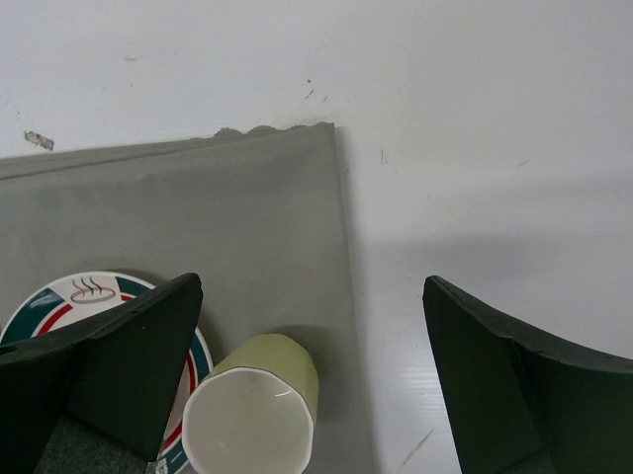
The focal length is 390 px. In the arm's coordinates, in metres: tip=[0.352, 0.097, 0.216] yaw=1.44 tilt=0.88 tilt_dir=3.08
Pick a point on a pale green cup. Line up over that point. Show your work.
Pale green cup: at (249, 417)
Going straight down, the gripper lands at: (337, 258)
Offset right in the image ~ -0.051 m
Offset up in the image ~ -0.098 m
Image right, in the arm's axes = (cos(yaw), sin(yaw)) = (cos(1.44), sin(1.44)) = (0.130, 0.991)
Image up, in the arm's axes = (-sin(yaw), cos(yaw)) = (-0.991, 0.130)
Move = offset right * image right + offset up * image up = -0.051 * (0.130, 0.991) + (-0.098) * (-0.991, 0.130) = (0.090, -0.063) m
Target = tip + move = (0.352, 0.097) + (0.090, -0.063) = (0.442, 0.034) m
Distance to move = sqrt(0.090**2 + (-0.063)**2) = 0.110 m
Lined up before moving (within 0.02 m)? 0.110 >= 0.02, so no
